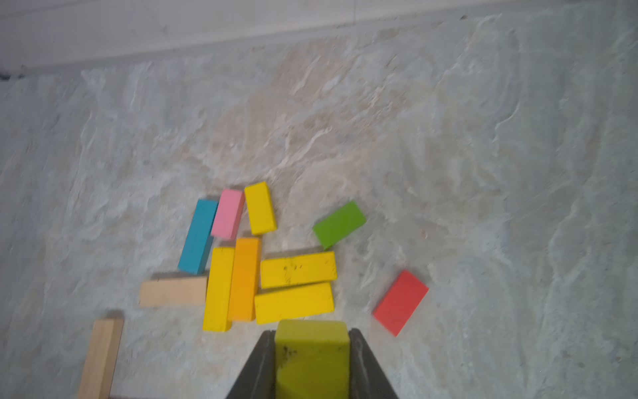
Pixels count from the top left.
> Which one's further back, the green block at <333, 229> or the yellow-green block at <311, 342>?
the green block
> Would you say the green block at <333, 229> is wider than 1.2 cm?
yes
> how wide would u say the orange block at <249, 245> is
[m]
about 0.032 m
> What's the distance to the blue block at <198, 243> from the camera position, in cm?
about 29.4 cm
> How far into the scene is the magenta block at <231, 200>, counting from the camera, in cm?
about 30.2 cm
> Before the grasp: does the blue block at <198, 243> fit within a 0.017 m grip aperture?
no
